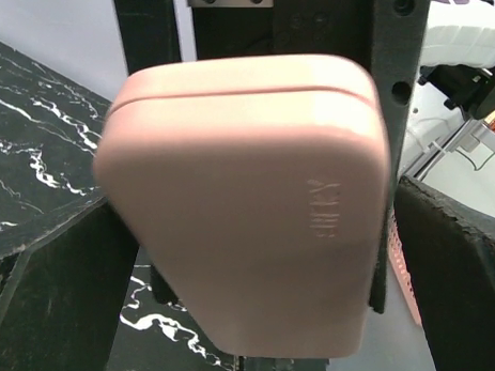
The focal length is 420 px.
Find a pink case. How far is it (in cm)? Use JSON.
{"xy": [244, 168], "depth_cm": 9.0}
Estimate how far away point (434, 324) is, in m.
0.110
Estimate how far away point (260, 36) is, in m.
0.192
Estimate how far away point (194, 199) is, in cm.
9.9
